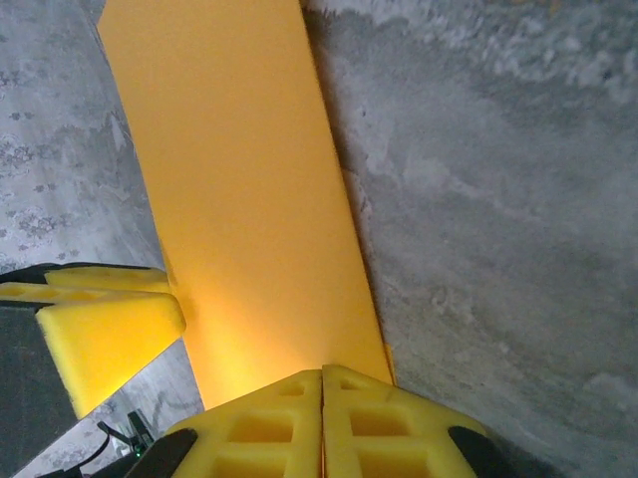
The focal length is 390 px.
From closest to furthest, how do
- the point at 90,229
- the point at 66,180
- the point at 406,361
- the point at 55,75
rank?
the point at 406,361
the point at 55,75
the point at 90,229
the point at 66,180

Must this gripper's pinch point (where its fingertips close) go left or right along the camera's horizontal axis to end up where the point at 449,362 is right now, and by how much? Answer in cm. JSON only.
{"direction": "right", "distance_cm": 2.1}

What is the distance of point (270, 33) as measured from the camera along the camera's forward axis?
2.93 inches

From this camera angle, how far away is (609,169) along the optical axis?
41mm

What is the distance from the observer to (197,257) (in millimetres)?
130

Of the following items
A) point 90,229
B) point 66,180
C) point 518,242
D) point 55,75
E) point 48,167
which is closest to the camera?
point 518,242

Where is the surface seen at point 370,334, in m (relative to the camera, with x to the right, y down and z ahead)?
(0.010, 0.019, 0.078)

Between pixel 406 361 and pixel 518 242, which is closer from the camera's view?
pixel 518 242

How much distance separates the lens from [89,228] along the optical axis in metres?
0.375

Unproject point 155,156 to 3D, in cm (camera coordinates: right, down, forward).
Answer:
(-5.8, -2.9, 13.5)

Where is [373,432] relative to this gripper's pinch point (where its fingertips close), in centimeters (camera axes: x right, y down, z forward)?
(0.9, 0.1, -2.1)

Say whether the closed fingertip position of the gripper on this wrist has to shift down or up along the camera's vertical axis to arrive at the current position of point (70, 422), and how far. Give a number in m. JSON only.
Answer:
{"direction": "down", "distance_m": 0.019}

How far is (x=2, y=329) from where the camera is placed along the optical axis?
4.34 inches

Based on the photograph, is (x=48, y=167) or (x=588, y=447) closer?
(x=588, y=447)

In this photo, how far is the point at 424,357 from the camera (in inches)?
2.77

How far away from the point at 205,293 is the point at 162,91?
0.216 ft

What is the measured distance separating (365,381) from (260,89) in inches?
2.55

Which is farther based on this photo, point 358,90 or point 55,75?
point 55,75

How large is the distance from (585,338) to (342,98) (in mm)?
52

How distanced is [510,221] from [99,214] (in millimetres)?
323

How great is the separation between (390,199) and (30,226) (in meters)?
0.737

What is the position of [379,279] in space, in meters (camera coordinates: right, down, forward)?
(0.011, 0.008, 0.074)

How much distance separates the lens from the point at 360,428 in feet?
0.235

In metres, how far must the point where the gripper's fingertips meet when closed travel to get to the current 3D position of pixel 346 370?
0.011

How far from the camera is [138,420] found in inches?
19.94

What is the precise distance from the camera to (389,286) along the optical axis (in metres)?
0.072

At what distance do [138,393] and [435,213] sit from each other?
1.567 feet
